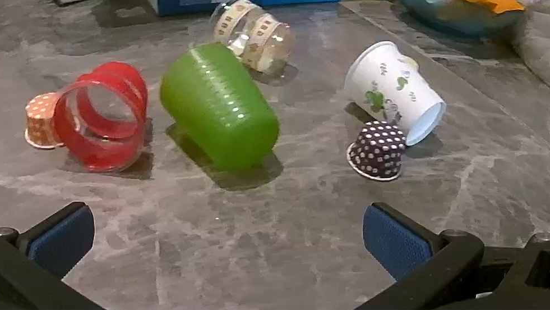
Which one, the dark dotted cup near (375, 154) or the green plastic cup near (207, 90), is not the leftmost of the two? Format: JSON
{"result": "the dark dotted cup"}
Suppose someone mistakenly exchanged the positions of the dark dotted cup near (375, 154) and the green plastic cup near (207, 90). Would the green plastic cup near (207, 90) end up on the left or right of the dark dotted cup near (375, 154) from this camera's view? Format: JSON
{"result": "right"}
